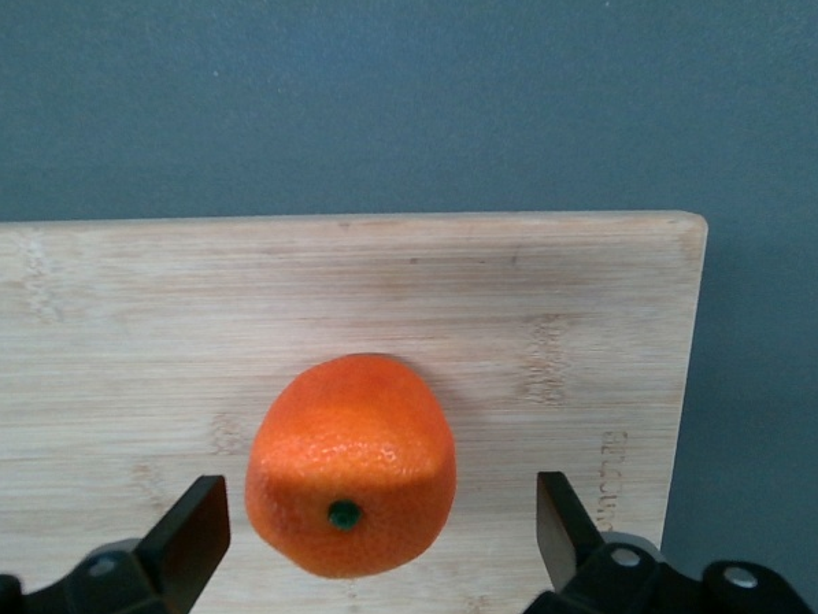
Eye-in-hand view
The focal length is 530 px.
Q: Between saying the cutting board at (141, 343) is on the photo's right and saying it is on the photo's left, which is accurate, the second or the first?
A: the second
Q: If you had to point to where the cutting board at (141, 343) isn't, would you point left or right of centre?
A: right
